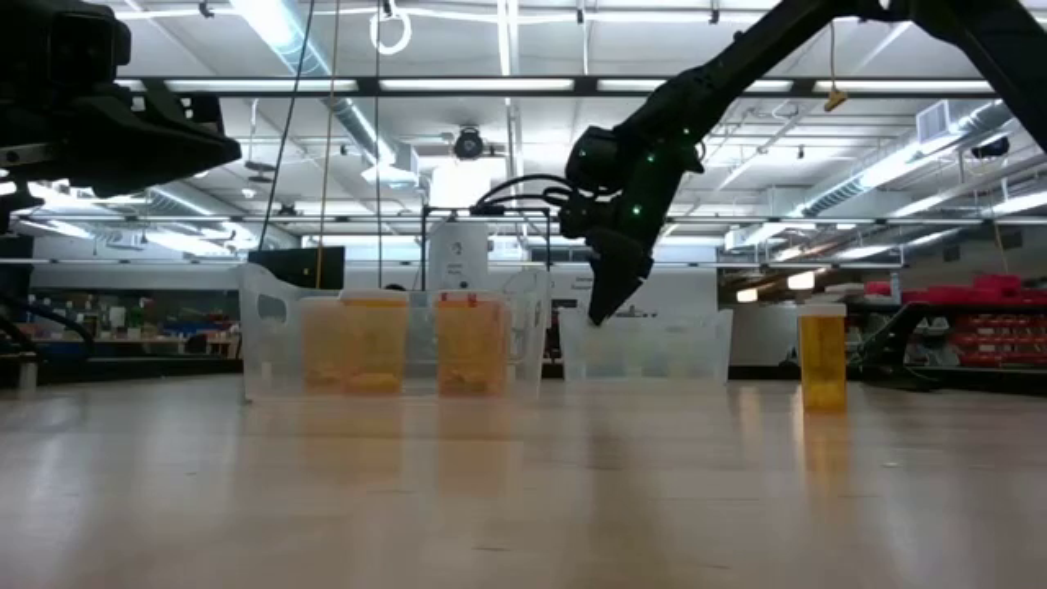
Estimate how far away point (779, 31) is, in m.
0.529
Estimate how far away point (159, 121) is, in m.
0.355
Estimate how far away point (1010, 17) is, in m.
0.429
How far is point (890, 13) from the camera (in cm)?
52.4
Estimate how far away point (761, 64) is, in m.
0.551
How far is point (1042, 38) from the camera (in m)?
0.416
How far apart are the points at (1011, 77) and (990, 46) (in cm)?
3.2
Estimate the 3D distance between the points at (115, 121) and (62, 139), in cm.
2.9
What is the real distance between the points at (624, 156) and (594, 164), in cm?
3.5
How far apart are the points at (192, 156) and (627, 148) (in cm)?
44.1
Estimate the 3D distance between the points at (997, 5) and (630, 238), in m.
0.345
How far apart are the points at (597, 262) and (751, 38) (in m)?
0.275
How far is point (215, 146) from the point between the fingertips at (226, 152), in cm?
1.0
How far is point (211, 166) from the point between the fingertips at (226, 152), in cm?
1.2
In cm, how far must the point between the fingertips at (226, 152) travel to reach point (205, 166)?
1.5
